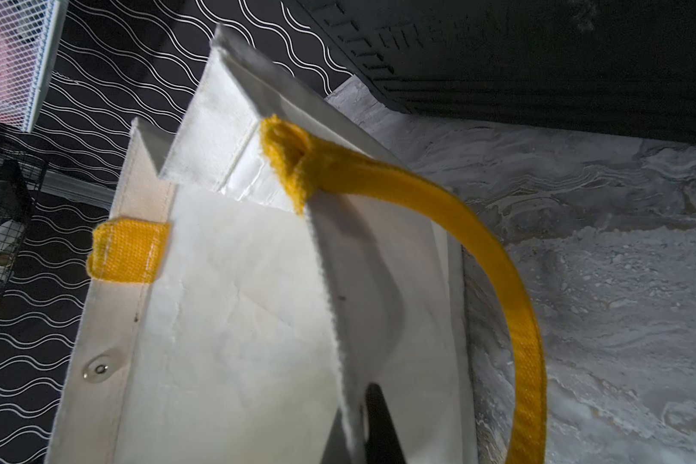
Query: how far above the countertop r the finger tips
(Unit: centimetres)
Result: 18.4 cm.
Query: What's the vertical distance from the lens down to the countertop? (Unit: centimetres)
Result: 26.7 cm.
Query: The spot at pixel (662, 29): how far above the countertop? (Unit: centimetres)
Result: 10.7 cm.
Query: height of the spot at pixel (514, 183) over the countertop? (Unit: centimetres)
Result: 0.0 cm.
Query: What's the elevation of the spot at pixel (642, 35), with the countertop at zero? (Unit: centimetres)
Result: 10.4 cm.
